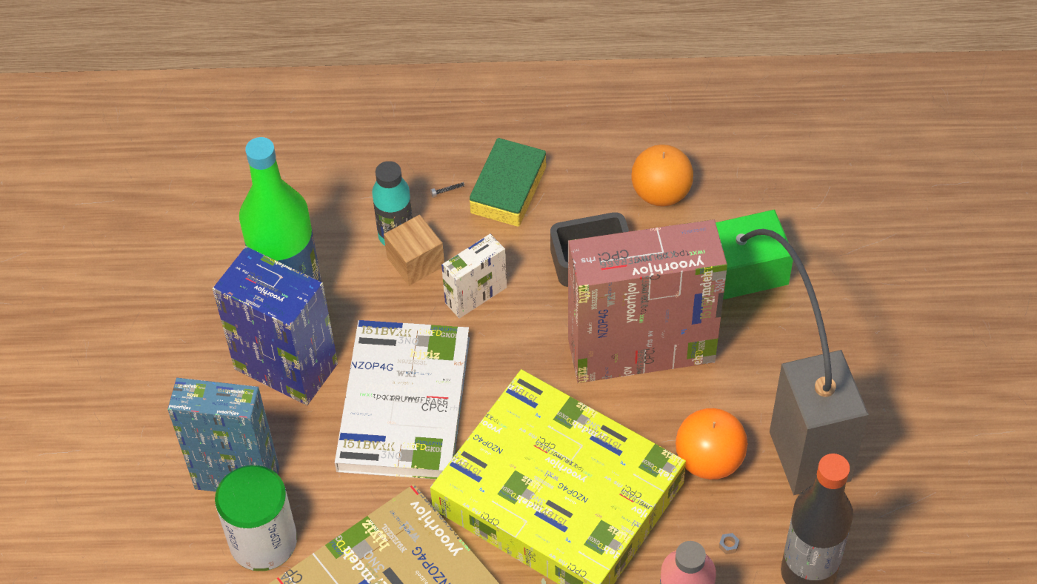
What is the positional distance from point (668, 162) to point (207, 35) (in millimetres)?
1401

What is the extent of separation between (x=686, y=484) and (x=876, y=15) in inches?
61.36

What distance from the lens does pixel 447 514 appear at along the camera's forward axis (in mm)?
2078

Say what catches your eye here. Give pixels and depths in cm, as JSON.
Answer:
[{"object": "nut", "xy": [729, 538], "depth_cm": 206.0}]

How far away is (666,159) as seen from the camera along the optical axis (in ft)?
7.45

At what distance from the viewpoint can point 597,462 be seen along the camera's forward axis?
81.14 inches

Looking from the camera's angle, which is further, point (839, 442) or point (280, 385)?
point (280, 385)

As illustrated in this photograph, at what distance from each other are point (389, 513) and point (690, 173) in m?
0.56

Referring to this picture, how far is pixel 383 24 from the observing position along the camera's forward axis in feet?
11.24

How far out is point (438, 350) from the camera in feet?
7.16

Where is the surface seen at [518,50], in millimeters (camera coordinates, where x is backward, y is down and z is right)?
(-3386, -430, 1)

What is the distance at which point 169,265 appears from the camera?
2.28 m

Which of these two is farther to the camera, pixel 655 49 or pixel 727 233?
pixel 655 49

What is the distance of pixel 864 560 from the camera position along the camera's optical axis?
204.8 cm

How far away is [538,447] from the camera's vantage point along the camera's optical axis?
207.3 cm

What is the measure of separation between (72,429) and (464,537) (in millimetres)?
468

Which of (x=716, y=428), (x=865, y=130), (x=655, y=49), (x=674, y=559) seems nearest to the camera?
(x=674, y=559)

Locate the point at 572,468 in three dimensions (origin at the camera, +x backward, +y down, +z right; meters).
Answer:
(-2.058, 0.190, 0.059)
